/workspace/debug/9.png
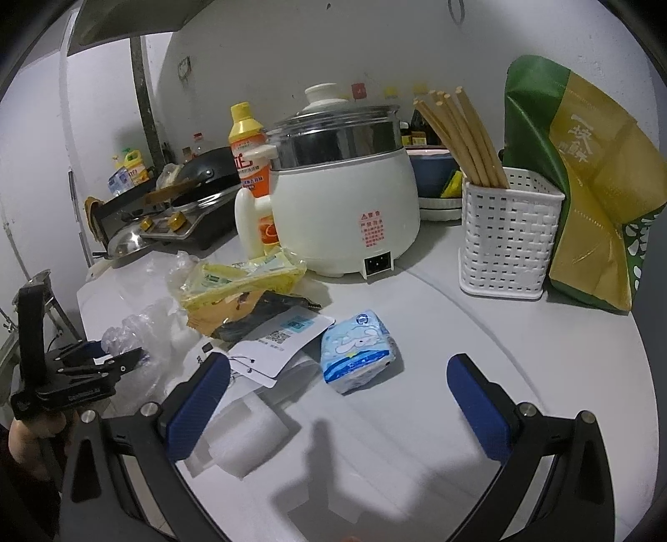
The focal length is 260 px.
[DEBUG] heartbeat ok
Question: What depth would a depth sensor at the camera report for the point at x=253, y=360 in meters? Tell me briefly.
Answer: I'd say 0.174 metres.

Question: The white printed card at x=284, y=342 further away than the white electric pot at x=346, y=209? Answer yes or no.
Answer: no

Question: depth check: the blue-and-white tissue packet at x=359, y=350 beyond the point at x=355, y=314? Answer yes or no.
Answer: no

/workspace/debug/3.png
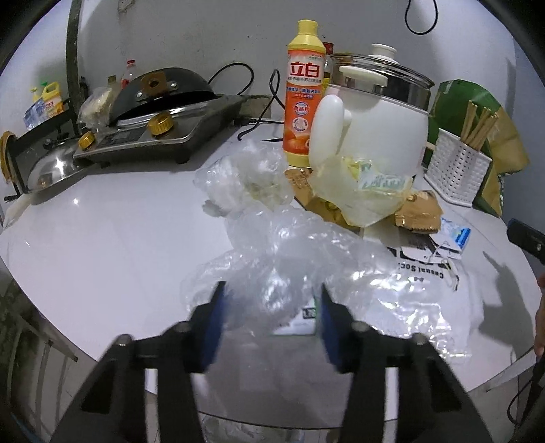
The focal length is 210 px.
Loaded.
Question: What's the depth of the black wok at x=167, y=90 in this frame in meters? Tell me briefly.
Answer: I'd estimate 0.329 metres.

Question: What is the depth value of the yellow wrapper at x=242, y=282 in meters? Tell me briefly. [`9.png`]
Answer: It's roughly 0.208 metres from the lens.

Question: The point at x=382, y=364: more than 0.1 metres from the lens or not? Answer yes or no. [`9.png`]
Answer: yes

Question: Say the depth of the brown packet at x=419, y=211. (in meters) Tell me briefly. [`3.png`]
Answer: 0.134 metres from the camera.

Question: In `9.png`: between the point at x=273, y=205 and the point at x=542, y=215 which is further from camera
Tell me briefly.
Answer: The point at x=273, y=205, I'd say.

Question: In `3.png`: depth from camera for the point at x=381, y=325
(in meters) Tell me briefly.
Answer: Roughly 0.122 metres.

